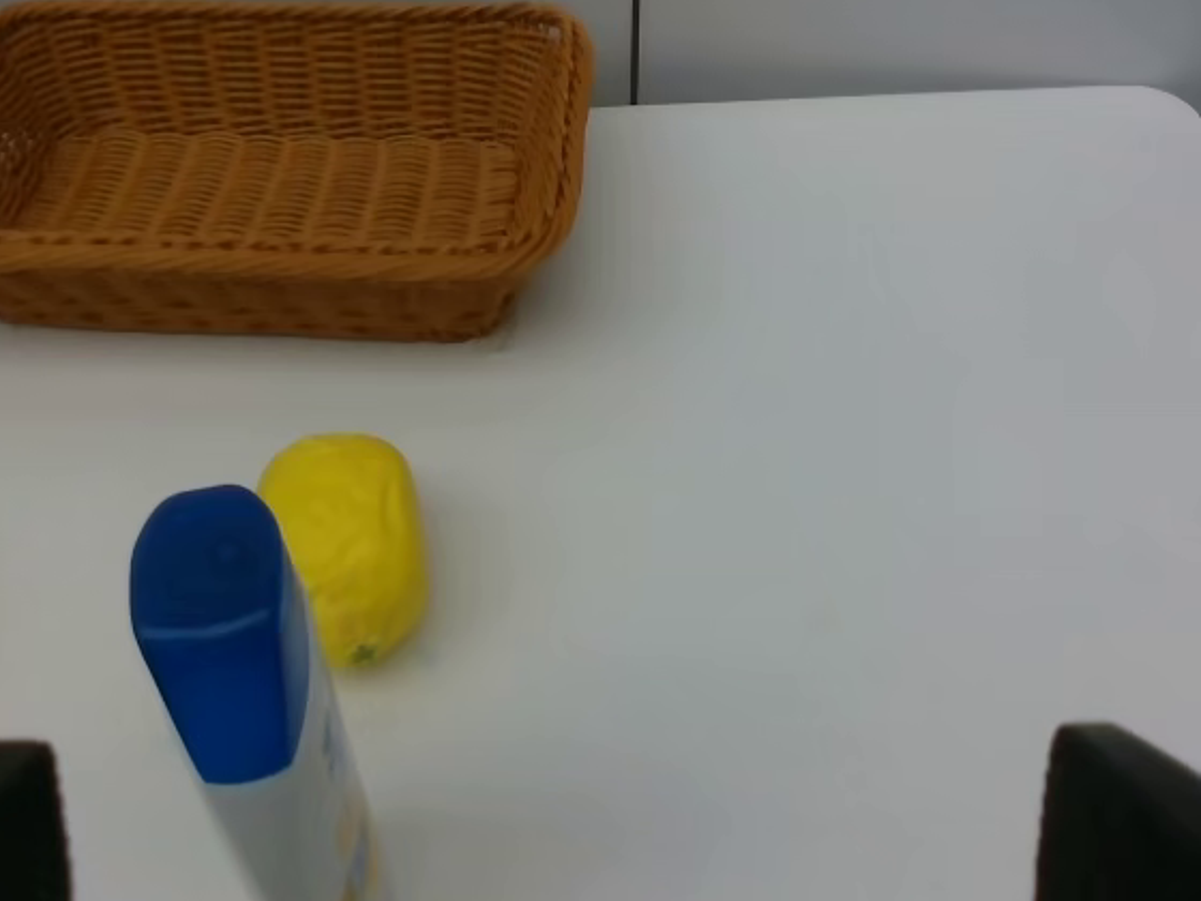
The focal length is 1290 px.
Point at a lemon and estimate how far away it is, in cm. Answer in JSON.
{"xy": [348, 545], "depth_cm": 41.4}
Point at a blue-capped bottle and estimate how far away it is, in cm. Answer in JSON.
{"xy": [260, 721], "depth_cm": 26.3}
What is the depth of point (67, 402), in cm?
54.4
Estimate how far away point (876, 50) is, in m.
0.686
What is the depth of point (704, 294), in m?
0.570
